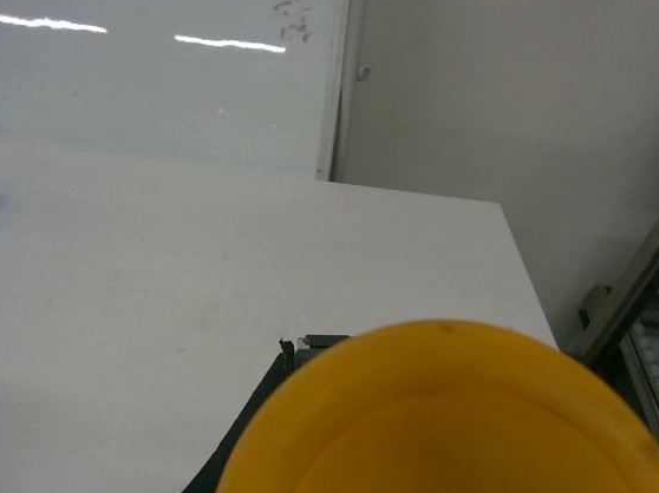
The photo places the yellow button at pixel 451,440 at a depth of 6.7 cm.
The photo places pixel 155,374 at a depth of 39.6 cm.
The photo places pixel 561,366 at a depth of 7.2 cm.
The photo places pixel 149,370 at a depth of 39.9 cm.
